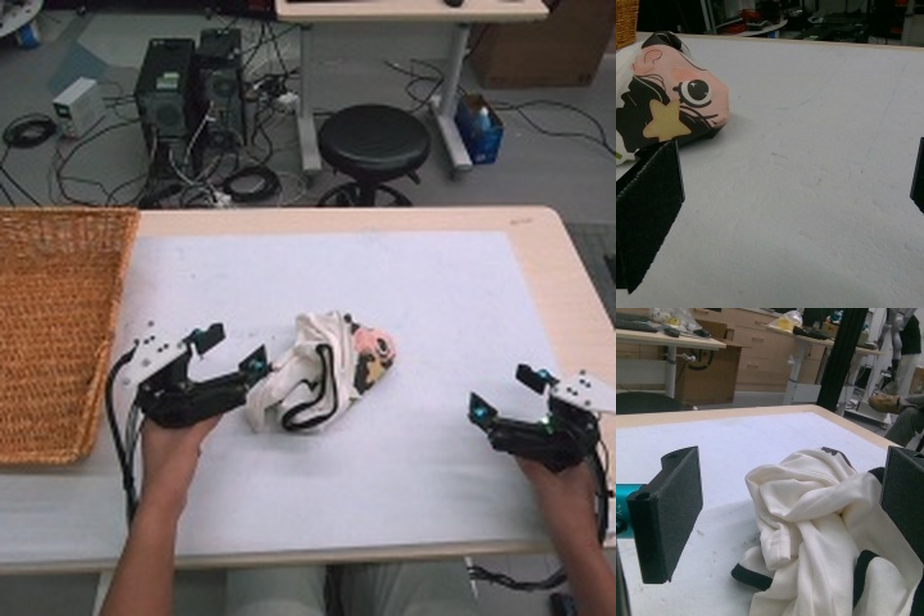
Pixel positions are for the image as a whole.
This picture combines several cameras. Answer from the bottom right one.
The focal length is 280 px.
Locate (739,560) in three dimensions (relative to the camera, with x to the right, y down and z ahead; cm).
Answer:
(-2.4, 7.7, 22.0)

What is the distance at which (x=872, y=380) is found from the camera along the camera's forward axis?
3119 mm

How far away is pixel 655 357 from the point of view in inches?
78.68

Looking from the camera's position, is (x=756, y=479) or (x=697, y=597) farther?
(x=756, y=479)

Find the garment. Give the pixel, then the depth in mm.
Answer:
(816,526), 181 mm

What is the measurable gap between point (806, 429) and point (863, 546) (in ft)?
1.175

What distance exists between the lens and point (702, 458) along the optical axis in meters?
0.341

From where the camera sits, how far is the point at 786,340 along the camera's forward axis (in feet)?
9.880

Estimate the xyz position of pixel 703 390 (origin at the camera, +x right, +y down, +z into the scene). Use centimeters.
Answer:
(-55.3, -59.7, 232.5)

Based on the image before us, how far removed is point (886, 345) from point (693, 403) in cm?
205.6

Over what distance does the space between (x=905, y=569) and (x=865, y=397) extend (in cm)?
330.3

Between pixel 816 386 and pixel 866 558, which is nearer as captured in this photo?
pixel 866 558

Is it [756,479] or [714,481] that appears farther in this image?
[714,481]

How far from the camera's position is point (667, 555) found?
76mm

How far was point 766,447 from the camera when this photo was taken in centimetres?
40.7

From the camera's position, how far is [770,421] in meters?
0.506

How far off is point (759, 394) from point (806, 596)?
9.851ft

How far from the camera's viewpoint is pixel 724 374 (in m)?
2.395
